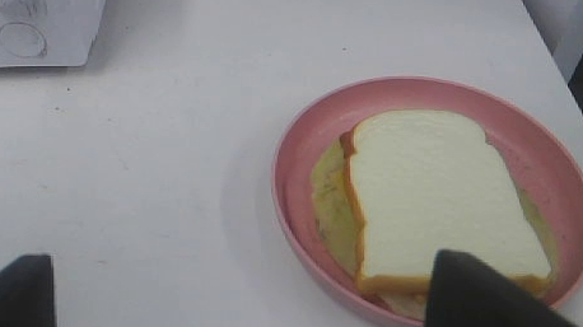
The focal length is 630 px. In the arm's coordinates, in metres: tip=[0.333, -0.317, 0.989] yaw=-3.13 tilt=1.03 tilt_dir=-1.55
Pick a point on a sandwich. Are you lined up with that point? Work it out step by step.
Sandwich: pixel (432, 188)
Spot straight below the gripper: below the picture
Error right in the picture: about 0.123 m
Error up in the picture: about 0.166 m
Picture right, in the arm's axes = (cos(yaw), sin(yaw)) = (cos(-3.13), sin(-3.13)) = (-1.000, -0.012)
Picture up, in the arm's axes = (-sin(yaw), cos(yaw)) = (0.012, -1.000)
Move = error right * picture right + error up * picture up = 0.123 * (-1.000, -0.012) + 0.166 * (0.012, -1.000) = (-0.121, -0.167) m
Goal = tip + move = (0.333, -0.317) + (-0.121, -0.167) = (0.212, -0.484) m
Distance to move = sqrt((-0.121)^2 + (-0.167)^2) = 0.206 m
Lined up (within 0.02 m)? 0.206 >= 0.02, so no
